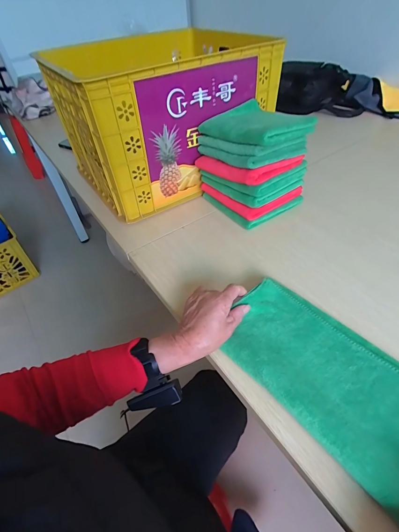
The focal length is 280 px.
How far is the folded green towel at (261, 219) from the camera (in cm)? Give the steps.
Edges: (203, 196), (302, 199)
Actual size: about 23.5 cm
Size in the image = sqrt((302 - 203)^2 + (199 - 196)^2) = 99 px
Depth = focal length * actual size / size in the image = 280 * 23.5 / 99 = 66.5 cm
